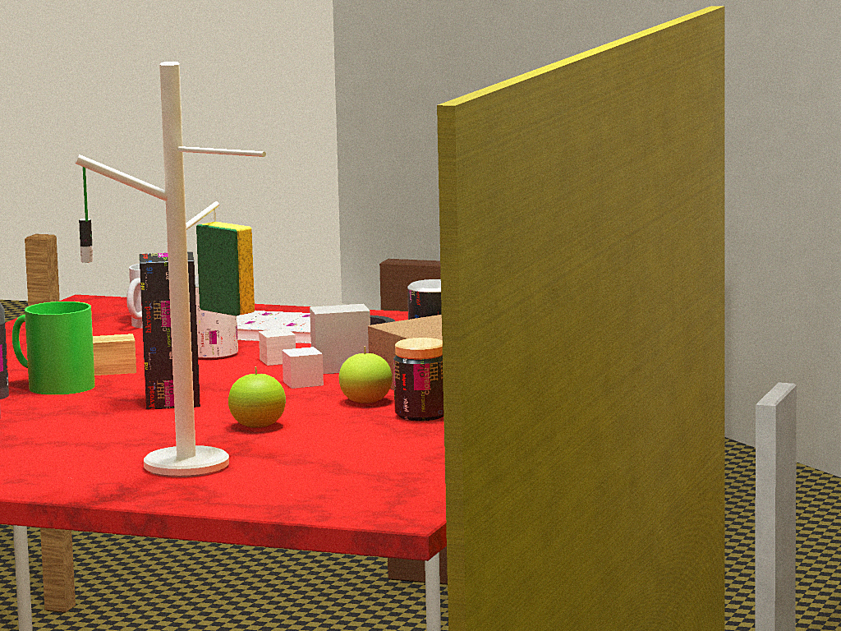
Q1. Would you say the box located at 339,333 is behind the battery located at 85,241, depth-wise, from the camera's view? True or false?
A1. true

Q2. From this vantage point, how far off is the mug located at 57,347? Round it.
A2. 3.5 m

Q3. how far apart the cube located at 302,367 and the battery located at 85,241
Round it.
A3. 0.5 m

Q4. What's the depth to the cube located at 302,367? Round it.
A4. 3.6 m

